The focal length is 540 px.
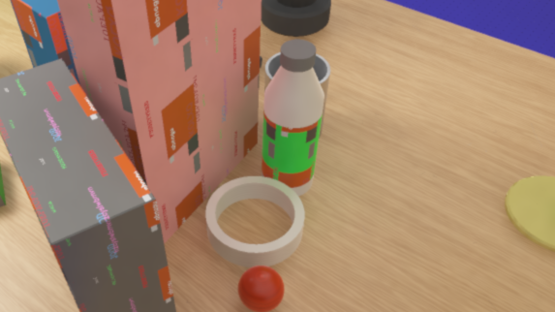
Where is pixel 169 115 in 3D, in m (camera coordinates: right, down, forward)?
(-0.087, -0.032, 0.428)

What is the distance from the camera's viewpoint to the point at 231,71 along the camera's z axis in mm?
492

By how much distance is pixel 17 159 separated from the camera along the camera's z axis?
1.020 ft

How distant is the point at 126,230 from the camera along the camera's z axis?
296mm

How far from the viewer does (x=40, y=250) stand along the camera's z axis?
49.3cm

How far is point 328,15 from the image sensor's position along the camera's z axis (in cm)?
78.4

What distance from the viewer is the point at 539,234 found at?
0.530 meters

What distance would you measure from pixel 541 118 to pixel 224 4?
424mm

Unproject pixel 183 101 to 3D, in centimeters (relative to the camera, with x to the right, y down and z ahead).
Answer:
(-7.8, -4.5, 43.8)

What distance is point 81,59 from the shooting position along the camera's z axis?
1.235 ft

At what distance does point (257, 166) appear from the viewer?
1.927ft

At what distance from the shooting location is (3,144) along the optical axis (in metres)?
0.593

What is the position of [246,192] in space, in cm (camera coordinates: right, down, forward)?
(-3.2, 3.7, 54.5)
